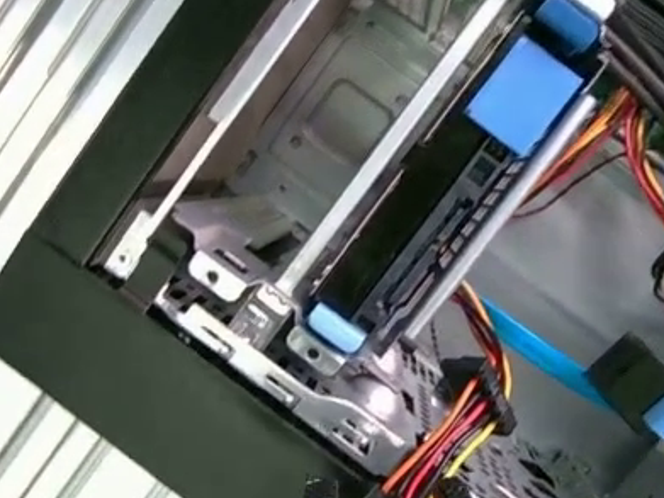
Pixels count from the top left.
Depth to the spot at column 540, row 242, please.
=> 0.338 m
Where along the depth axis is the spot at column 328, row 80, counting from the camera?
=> 0.336 m
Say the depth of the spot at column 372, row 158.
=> 0.189 m
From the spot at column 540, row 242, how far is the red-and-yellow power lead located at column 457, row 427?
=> 0.177 m
